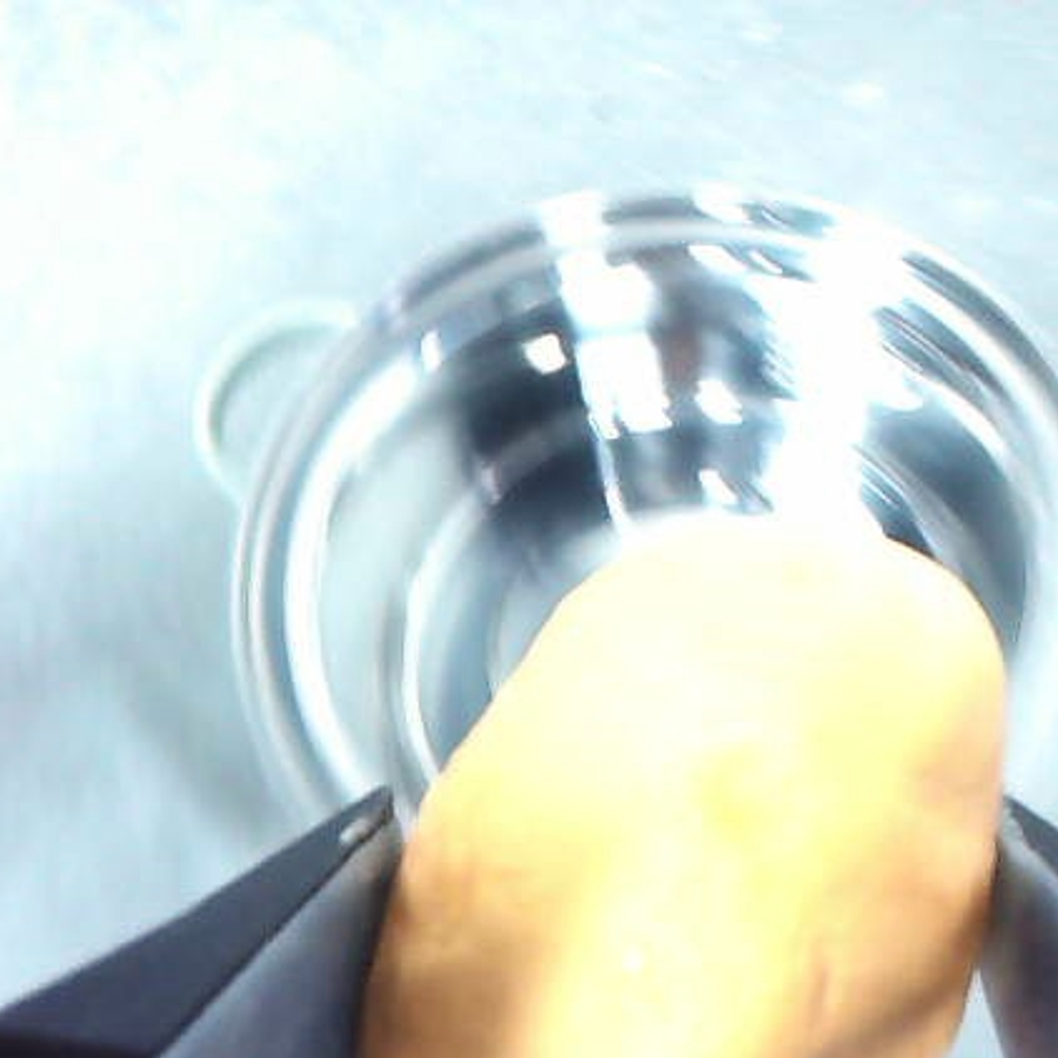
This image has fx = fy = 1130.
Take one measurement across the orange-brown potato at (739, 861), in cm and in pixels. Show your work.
Physical size ≈ 5.8 cm
Edges: (404, 861), (991, 861)
Size in pixels = 991 − 404 = 587 px
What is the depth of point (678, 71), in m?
0.529
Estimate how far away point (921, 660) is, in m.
0.109
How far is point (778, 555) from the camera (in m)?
0.116
